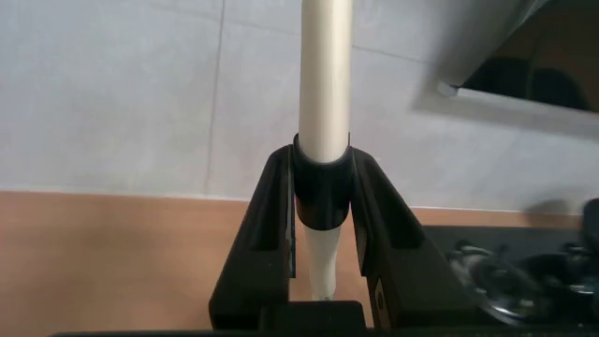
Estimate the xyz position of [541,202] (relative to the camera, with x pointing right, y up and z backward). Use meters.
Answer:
(0.739, -0.096, -0.918)

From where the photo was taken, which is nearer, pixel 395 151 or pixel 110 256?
pixel 110 256

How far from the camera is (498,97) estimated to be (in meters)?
0.543

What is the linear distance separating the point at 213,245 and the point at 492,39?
69.1 cm

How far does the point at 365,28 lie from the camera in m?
0.573

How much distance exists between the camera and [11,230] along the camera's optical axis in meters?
0.516

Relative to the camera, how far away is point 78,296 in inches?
18.37

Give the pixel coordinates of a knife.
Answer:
[326,76]

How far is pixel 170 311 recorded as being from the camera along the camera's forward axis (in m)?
0.492

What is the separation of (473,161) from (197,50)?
70.4 centimetres

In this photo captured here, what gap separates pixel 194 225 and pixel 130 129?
234mm

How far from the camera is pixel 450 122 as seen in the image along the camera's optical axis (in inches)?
28.37

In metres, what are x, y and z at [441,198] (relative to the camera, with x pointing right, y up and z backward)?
(0.406, -0.079, -0.871)

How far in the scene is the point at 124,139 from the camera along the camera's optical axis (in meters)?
0.623

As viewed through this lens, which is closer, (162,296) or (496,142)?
(162,296)

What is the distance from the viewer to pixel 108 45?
505 millimetres

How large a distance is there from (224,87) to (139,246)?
0.344 metres
